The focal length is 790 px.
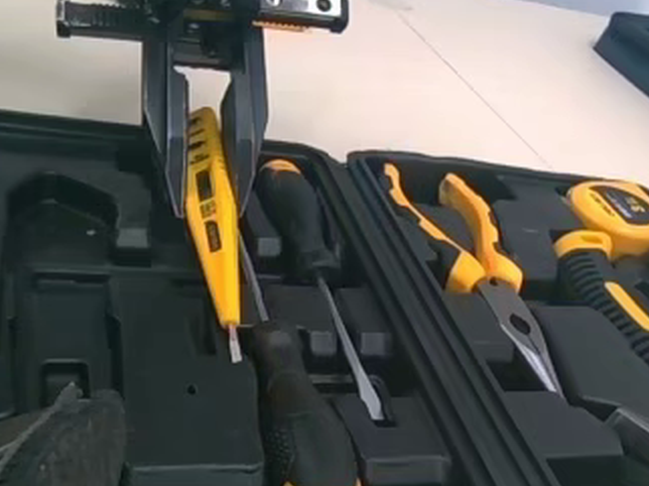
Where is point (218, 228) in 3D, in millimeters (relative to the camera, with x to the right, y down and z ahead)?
(-39, -5, 296)

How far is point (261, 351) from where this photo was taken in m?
0.264

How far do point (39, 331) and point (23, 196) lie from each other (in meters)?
0.077

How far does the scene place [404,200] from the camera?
377mm

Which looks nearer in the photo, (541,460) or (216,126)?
(541,460)

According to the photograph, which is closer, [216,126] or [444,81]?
[216,126]

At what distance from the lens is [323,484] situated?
21.9 cm

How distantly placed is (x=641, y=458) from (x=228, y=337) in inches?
5.95

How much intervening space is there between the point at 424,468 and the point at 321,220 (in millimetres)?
134

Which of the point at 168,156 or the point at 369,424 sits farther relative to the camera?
the point at 168,156

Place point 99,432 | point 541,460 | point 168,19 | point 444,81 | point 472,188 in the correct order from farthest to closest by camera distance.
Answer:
point 444,81 > point 472,188 > point 168,19 > point 541,460 > point 99,432

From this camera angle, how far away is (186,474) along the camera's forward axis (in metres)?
0.218

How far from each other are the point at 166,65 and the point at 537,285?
18.5 centimetres

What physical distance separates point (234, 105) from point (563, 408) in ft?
0.554

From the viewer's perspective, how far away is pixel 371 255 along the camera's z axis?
1.065 feet

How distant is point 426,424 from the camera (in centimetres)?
25.5

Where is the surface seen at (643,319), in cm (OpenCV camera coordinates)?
(13.8, 3.3, 34.0)

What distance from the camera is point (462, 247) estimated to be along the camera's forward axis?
0.363 metres

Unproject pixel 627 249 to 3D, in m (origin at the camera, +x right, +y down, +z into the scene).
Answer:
(0.156, 0.003, 0.407)

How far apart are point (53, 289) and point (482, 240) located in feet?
0.620

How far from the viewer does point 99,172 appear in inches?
13.28

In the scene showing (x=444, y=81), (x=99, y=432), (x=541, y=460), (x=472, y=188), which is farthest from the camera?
(x=444, y=81)

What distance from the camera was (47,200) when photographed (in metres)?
0.324
